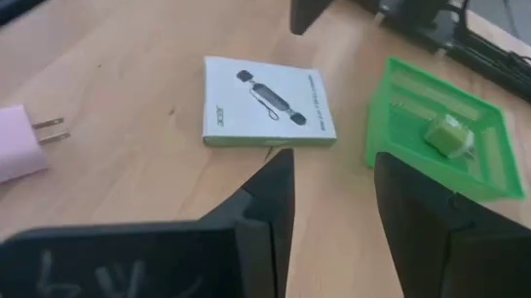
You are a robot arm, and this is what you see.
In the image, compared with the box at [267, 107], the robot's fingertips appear lower.
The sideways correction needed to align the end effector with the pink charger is 180 mm left.
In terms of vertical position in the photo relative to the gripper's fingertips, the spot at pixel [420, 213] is further down.
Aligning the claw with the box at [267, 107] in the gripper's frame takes 50 mm left and 33 mm down.
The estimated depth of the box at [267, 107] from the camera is 281 mm.
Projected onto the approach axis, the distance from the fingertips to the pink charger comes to 68 mm.
